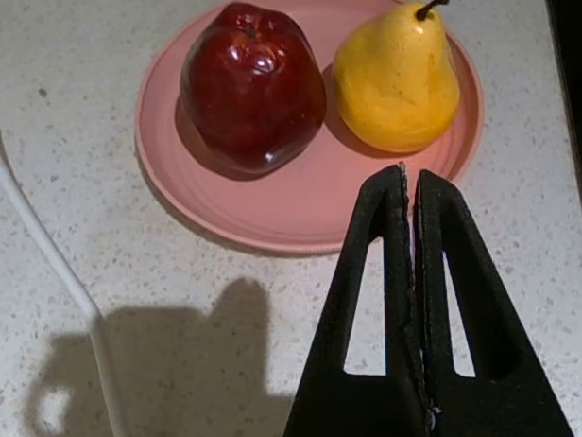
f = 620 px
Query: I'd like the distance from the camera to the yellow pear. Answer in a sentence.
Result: The camera is separated from the yellow pear by 0.306 m.
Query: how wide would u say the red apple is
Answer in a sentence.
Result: The red apple is approximately 0.075 m in width.
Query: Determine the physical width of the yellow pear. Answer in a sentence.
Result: The real-world width of the yellow pear is close to 0.066 m.
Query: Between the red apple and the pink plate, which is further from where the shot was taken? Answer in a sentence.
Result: Of the two, the pink plate and the red apple, the farther is the pink plate.
